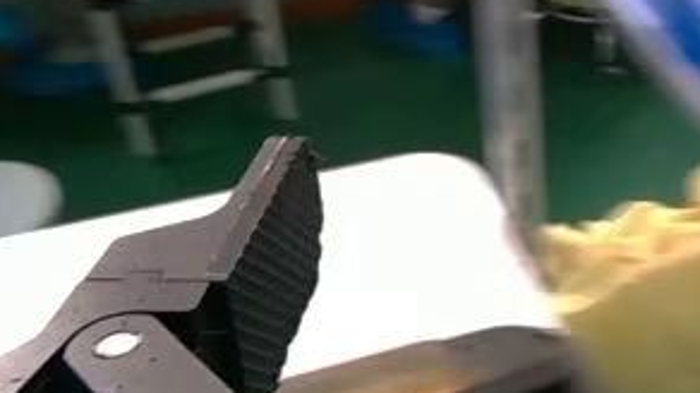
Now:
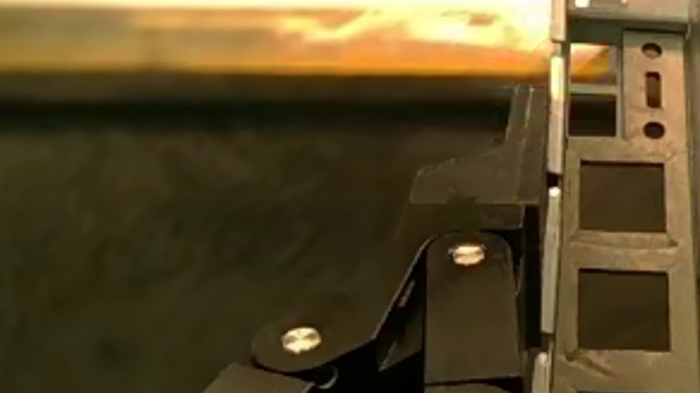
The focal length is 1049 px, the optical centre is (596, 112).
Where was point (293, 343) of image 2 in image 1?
on the gripper
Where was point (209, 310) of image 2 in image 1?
out of view
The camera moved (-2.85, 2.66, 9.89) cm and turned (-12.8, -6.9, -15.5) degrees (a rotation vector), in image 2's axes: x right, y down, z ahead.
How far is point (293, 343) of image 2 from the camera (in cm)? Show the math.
Same point in image 1: it moves with the camera, so can't triangulate
Depth ≈ 9.6 cm
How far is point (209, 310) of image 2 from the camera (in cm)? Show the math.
Same point in image 1: out of view, so can't triangulate
Depth ≈ 40.8 cm
